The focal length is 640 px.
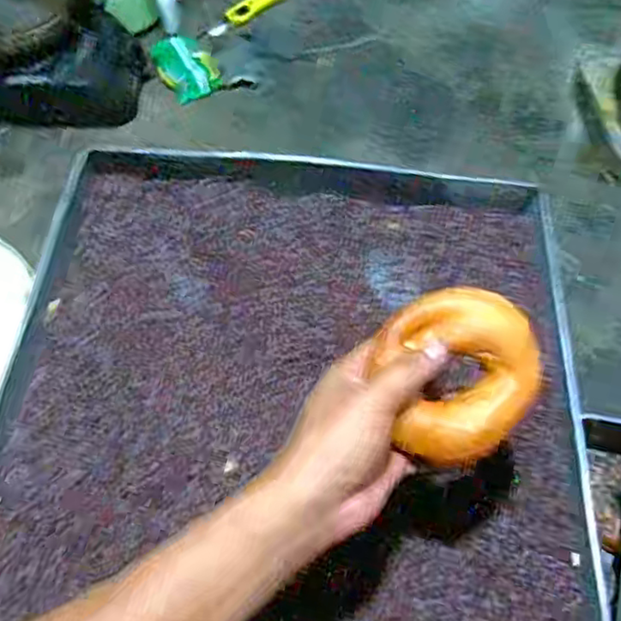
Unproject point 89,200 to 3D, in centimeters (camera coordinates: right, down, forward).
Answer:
(-21.3, -10.7, 62.2)

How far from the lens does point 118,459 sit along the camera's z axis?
51.3 centimetres

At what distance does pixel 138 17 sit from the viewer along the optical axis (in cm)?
132.8

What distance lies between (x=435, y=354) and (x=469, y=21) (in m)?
1.406

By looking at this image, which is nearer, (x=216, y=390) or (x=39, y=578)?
(x=39, y=578)

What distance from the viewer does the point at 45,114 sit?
1.158 metres

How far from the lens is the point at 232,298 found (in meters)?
0.597

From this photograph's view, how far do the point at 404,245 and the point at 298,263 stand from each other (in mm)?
113

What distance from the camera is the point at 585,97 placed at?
1.336 metres

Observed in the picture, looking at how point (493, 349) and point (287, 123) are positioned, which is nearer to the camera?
point (493, 349)

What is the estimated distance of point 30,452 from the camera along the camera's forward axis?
0.506 meters

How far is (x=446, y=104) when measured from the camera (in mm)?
1403

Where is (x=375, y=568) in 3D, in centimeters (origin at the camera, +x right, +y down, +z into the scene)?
(4.9, 19.1, 47.7)

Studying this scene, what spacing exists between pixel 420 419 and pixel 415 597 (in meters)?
0.174

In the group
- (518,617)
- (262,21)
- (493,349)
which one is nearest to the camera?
(493,349)

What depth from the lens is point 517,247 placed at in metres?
0.622

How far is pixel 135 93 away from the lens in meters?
1.302

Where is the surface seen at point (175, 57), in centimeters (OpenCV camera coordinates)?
(-27.6, -51.9, 130.6)

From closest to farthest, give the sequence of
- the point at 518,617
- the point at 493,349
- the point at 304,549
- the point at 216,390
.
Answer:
1. the point at 304,549
2. the point at 493,349
3. the point at 518,617
4. the point at 216,390

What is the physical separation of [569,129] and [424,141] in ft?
1.006

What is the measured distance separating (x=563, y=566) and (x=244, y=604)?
27.3 centimetres

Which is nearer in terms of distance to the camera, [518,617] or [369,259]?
[518,617]

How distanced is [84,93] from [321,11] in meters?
0.647
